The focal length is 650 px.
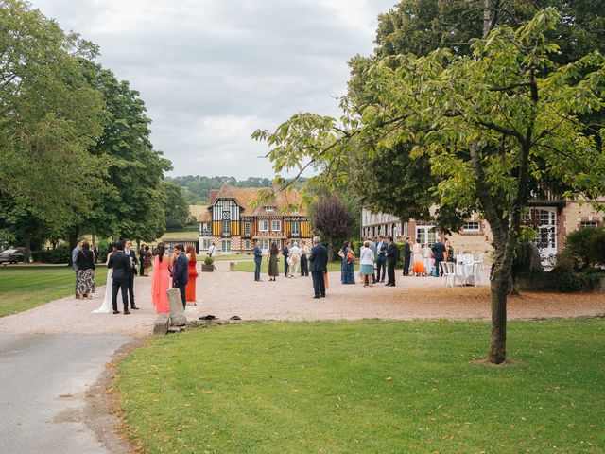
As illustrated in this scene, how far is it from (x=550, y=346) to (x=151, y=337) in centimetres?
740

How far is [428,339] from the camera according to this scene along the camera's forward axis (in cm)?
1127

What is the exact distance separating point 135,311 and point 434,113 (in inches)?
483

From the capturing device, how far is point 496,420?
628 cm

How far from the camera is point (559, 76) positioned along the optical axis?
335 inches

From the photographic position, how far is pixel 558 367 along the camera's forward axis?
28.5 feet

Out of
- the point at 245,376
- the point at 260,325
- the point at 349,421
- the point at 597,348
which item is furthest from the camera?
the point at 260,325

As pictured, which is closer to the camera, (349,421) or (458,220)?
(349,421)

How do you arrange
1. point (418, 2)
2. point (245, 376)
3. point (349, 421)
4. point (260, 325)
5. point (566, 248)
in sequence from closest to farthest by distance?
point (349, 421)
point (245, 376)
point (260, 325)
point (418, 2)
point (566, 248)

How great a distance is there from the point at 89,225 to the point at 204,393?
38893 millimetres

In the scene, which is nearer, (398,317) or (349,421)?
(349,421)

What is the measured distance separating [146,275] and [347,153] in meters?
28.1

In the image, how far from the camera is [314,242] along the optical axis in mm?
21781

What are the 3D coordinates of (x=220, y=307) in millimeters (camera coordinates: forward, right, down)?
(17844, -2239, 2213)

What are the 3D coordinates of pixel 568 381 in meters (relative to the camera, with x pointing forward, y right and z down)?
(7.84, 3.20, 1.86)

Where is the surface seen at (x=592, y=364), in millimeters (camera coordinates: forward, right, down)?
(8914, 3963, 1881)

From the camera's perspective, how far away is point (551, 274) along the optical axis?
22.6 metres

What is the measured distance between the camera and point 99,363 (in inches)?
406

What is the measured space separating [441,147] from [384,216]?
4372 centimetres

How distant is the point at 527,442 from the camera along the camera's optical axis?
18.5 ft

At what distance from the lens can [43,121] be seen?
27281mm

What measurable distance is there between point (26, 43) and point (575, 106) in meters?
25.6

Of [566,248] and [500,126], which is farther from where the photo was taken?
[566,248]
